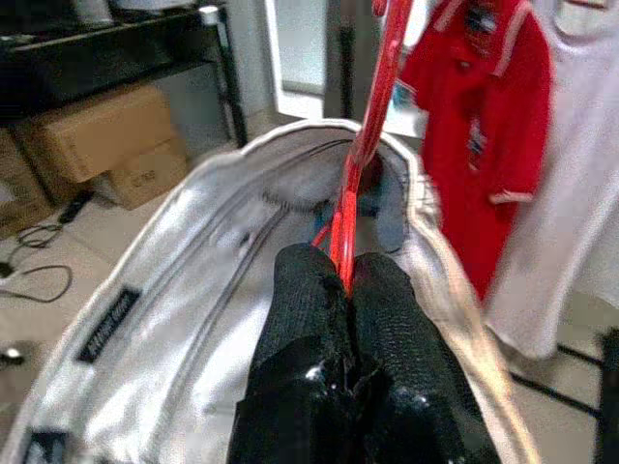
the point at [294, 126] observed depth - 16.5 centimetres.
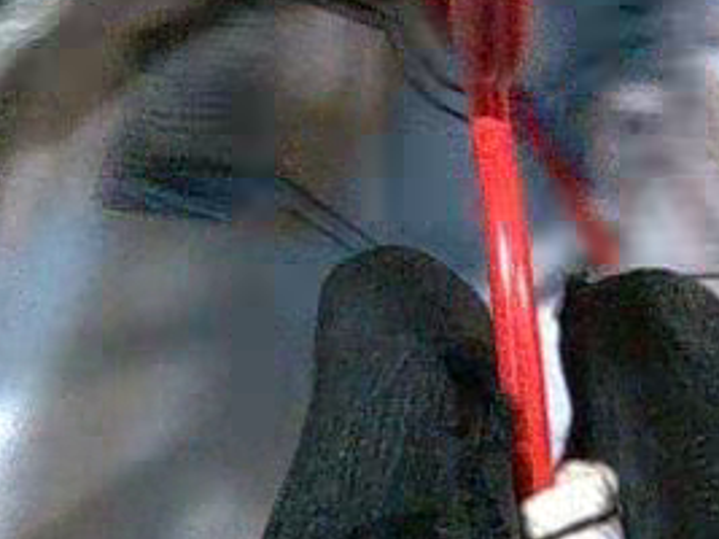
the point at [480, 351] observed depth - 7.9 centimetres.
